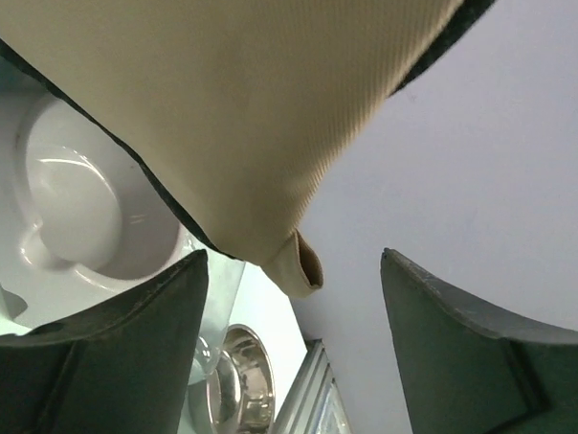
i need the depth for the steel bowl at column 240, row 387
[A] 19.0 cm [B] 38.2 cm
B
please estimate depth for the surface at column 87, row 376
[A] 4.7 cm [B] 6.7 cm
B
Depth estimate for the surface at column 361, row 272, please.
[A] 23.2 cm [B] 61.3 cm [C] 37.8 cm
B
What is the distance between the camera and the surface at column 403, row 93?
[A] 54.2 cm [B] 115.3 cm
A
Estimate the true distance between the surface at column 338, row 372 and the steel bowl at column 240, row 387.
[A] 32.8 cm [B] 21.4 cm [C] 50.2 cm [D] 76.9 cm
A
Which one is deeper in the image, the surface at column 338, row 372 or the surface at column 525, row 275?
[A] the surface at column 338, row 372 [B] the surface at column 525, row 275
A
